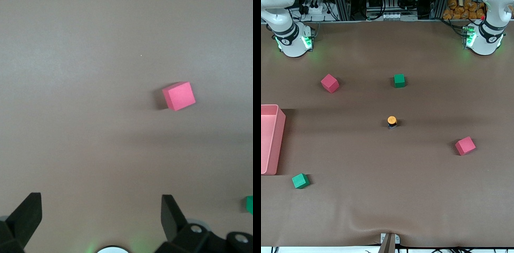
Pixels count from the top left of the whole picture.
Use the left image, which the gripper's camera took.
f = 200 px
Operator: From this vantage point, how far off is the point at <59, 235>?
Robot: It's about 68.2 centimeters away.
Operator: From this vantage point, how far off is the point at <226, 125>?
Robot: It's about 63.8 centimeters away.
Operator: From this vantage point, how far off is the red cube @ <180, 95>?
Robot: It's about 54.7 centimeters away.
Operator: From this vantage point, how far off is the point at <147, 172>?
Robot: It's about 65.3 centimeters away.
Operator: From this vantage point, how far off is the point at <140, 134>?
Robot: It's about 62.3 centimeters away.
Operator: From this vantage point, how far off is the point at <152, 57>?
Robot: It's about 57.7 centimeters away.
